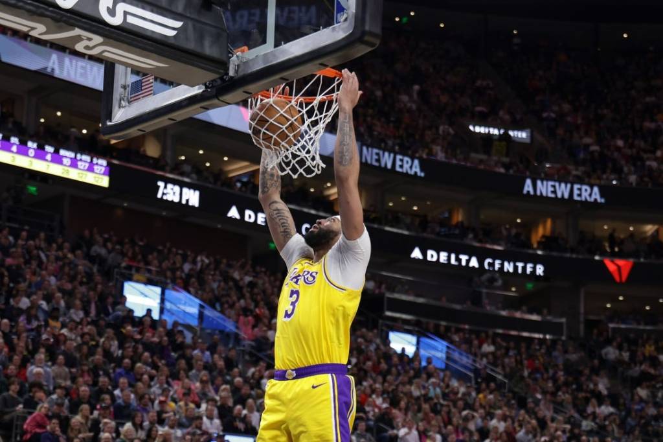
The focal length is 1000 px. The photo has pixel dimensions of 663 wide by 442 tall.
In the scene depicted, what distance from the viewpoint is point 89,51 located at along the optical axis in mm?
5371

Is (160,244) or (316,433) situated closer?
(316,433)

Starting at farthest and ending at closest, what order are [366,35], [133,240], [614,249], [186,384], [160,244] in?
1. [614,249]
2. [160,244]
3. [133,240]
4. [186,384]
5. [366,35]

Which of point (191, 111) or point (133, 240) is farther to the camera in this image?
point (133, 240)

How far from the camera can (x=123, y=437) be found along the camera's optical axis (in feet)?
41.8

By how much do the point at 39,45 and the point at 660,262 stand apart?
21911mm

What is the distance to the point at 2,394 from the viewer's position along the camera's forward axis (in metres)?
13.1

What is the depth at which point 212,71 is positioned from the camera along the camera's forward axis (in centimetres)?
552

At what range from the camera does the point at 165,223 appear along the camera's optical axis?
1186 inches

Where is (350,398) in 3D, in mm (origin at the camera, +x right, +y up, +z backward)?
(113, -1049, -5898)

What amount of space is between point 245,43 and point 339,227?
4.36 feet

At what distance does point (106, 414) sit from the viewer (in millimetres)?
13328

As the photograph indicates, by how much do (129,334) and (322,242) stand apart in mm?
11055

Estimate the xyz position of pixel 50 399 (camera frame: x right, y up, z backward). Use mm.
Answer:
(-3758, -2383, -13352)

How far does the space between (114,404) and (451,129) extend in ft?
79.4

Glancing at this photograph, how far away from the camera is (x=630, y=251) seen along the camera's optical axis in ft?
116

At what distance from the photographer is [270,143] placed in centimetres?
650

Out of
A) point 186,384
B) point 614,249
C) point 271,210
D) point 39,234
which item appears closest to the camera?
point 271,210

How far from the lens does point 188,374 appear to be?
658 inches

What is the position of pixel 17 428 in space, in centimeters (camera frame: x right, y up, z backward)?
(-402, -266, -1280)

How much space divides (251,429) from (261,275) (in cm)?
1087

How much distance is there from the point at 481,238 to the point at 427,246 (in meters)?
2.21
